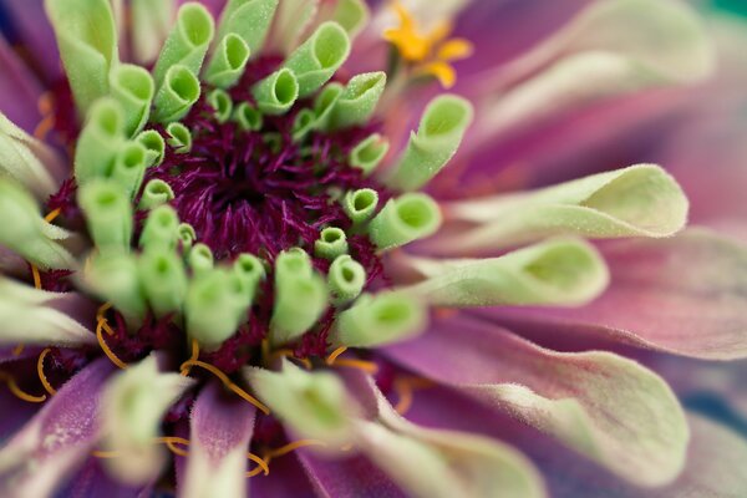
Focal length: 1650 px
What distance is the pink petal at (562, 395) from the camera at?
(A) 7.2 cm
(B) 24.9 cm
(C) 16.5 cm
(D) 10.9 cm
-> D
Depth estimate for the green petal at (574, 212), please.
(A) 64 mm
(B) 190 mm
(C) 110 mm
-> C
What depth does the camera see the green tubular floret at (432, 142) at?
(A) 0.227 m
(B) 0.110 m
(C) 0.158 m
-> B
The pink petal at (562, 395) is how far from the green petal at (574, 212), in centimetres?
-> 1.2 cm.
